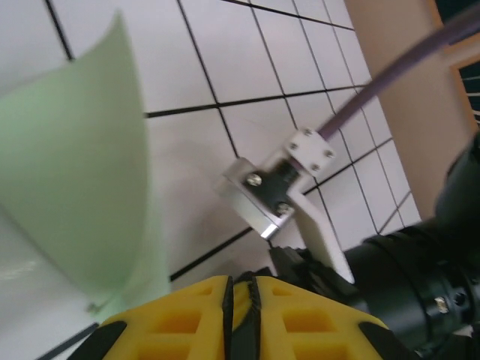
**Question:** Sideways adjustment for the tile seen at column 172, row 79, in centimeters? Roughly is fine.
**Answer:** left: 5

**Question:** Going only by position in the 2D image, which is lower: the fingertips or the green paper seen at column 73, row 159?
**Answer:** the fingertips

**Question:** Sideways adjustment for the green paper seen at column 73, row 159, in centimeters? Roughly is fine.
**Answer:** left: 9

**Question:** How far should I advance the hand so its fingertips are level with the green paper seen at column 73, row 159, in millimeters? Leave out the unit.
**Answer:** 72

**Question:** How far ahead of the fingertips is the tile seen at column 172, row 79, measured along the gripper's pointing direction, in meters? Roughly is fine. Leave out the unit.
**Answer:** 0.15

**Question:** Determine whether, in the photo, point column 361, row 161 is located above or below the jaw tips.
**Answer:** above

